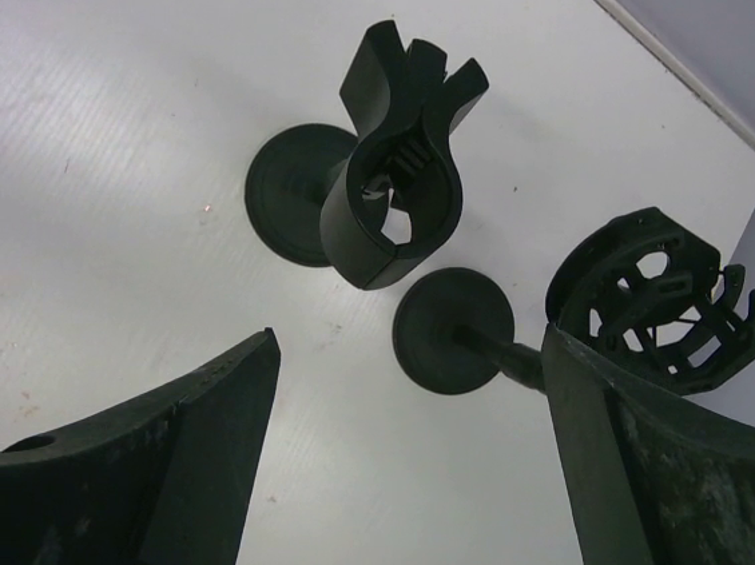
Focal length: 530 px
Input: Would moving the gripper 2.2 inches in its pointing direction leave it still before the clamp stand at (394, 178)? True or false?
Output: True
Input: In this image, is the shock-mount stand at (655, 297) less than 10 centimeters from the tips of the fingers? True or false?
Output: False
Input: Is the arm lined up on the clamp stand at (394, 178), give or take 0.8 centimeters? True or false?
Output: False
